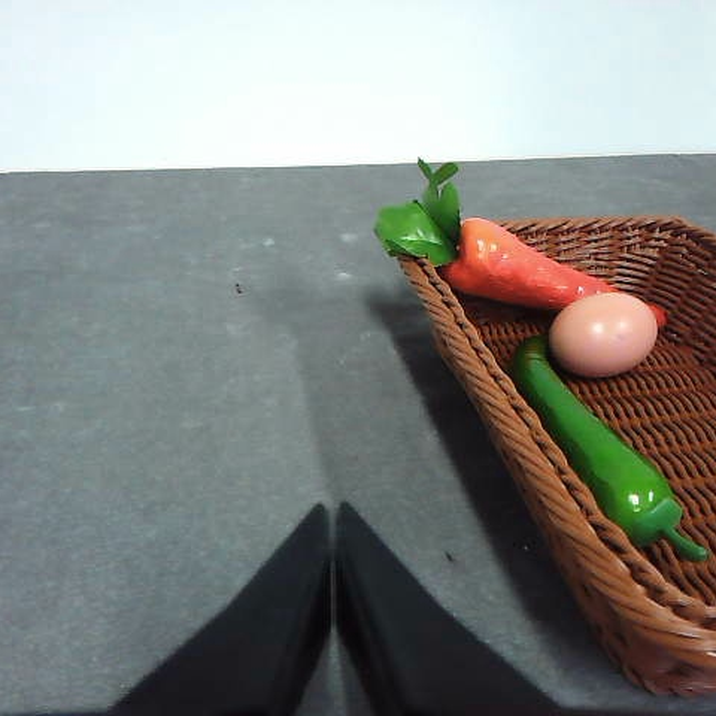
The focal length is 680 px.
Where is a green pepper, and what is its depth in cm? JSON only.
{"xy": [631, 491], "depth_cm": 25.3}
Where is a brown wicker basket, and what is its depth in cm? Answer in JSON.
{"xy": [707, 406], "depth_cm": 35.0}
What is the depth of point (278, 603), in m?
0.09
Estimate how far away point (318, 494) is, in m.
0.31
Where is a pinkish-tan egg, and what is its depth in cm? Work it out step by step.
Pixel: (606, 331)
Endpoints: (549, 346), (654, 325)
Size in the image = sqrt((654 - 549)**2 + (346 - 325)**2) = 107 px
True size ~ 5.4 cm
Distance = focal length * true size / size in the image = 680 * 5.4 / 107 = 34.3 cm
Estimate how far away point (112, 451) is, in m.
0.33
